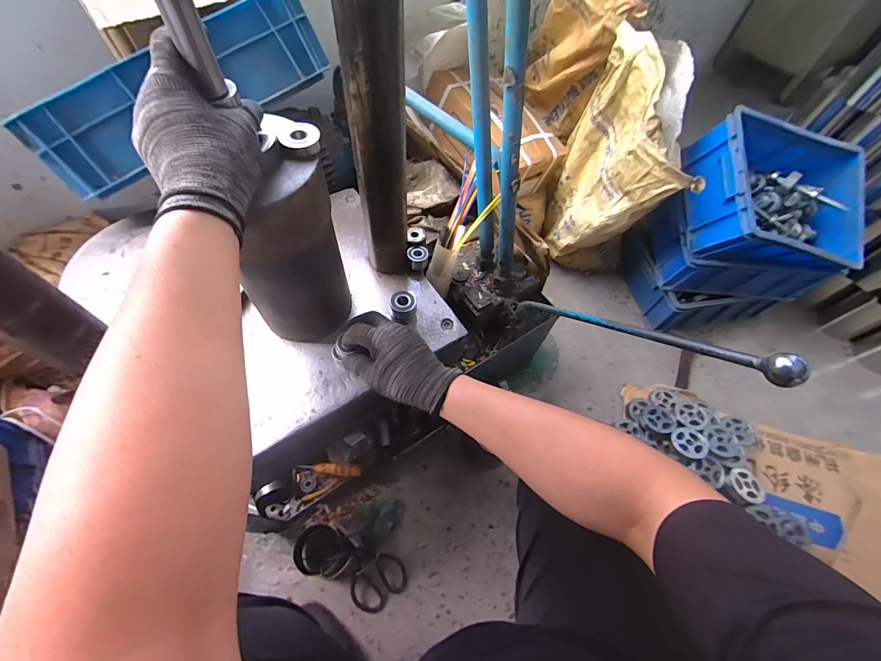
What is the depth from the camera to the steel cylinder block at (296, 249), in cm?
45.4
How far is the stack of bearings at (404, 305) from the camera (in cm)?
56.7
